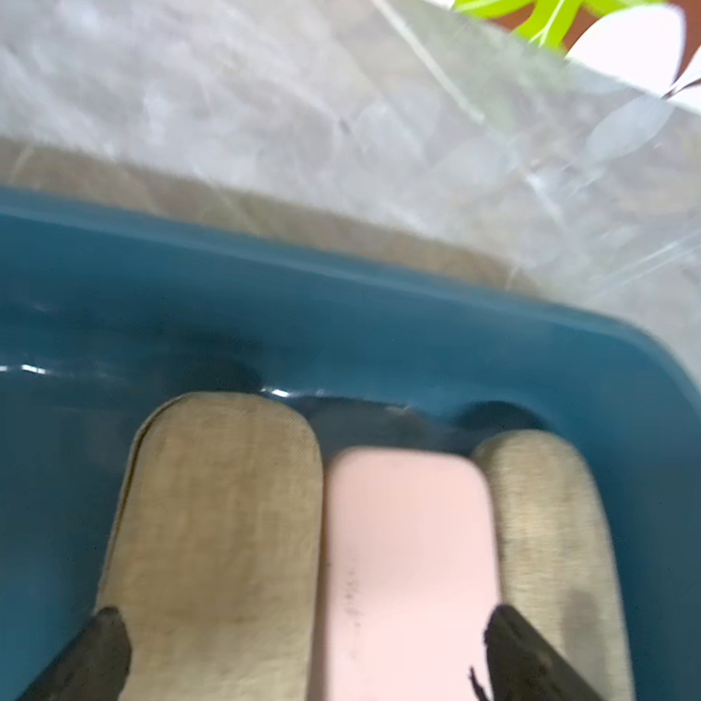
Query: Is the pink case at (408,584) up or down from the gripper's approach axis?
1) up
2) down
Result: 2)
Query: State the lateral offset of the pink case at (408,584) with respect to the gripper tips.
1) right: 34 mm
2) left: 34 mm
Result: 1)
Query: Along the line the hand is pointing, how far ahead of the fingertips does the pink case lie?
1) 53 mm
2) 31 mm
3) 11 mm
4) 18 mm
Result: 1)
